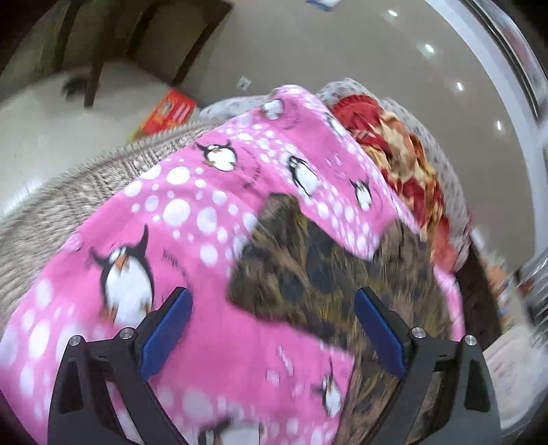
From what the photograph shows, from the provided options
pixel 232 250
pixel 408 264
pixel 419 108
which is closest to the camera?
pixel 232 250

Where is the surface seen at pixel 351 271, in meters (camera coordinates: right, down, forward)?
(0.090, 0.049, 0.230)

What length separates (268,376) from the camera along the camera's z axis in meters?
0.118

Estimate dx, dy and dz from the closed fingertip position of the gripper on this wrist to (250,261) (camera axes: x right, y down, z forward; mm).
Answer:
(-17, -12, 17)

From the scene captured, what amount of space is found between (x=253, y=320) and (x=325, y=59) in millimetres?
1321

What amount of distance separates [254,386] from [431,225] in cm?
104.7

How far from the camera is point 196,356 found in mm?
96

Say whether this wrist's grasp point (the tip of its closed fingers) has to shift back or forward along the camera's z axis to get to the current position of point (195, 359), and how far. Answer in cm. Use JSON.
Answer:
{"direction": "back", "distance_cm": 3.6}

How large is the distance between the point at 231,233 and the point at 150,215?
0.197 ft

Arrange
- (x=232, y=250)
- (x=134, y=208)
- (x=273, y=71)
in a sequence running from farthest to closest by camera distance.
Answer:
(x=273, y=71)
(x=232, y=250)
(x=134, y=208)

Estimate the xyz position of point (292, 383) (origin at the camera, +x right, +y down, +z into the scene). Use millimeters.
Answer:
(14, 115, 126)

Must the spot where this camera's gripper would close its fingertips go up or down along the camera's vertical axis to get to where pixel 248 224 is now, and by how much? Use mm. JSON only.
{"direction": "up", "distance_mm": 39}

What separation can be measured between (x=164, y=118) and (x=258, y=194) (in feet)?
2.556

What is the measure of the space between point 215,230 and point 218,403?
0.375ft

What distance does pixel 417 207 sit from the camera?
0.730 m

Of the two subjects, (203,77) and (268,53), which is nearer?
(268,53)

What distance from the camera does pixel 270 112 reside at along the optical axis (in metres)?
0.253

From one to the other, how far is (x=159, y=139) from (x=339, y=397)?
0.963 feet

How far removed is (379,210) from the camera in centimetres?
30.4

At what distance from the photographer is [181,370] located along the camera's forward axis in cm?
8.6

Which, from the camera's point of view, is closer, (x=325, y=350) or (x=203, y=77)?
(x=325, y=350)

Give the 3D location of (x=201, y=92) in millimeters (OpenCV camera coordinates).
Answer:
(-540, -1008, 1248)

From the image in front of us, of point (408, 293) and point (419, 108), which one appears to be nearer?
point (408, 293)

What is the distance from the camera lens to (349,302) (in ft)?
0.666

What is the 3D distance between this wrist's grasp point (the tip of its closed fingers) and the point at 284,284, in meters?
0.033

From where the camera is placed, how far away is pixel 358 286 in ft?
0.736

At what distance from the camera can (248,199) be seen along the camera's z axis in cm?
18.1
